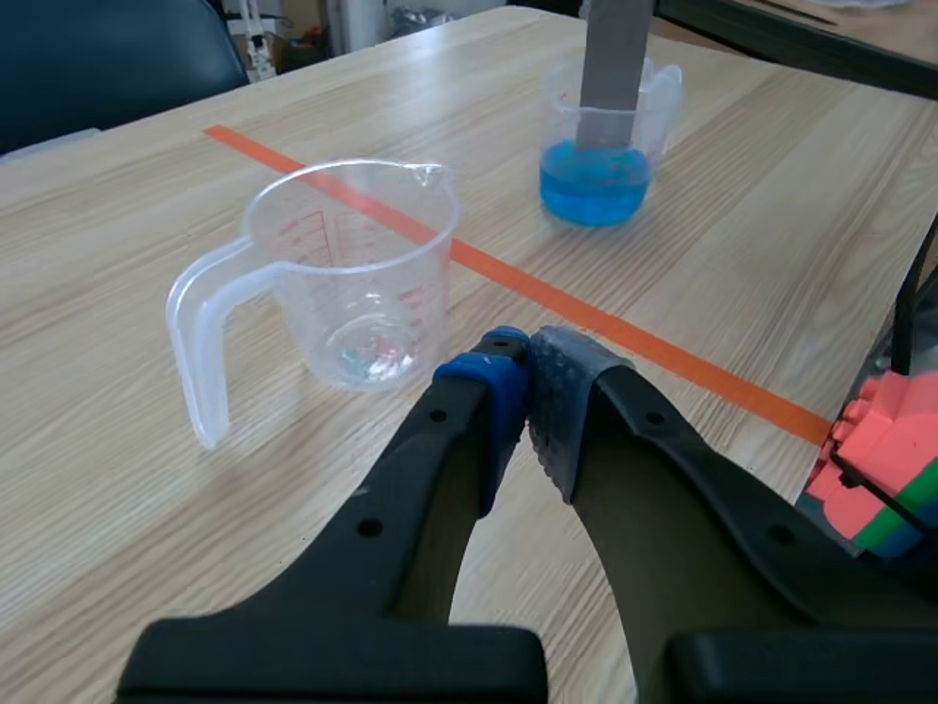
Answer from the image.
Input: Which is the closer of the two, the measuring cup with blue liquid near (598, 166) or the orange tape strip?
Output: orange tape strip
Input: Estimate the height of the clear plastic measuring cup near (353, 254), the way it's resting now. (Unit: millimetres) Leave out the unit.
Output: 86
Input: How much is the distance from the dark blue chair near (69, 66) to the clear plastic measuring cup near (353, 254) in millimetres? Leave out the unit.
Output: 511
